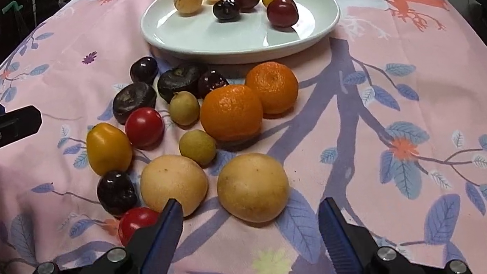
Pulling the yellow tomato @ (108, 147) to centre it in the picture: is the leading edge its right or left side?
Right.
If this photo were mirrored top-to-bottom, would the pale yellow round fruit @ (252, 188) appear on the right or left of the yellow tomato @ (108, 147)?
Right.
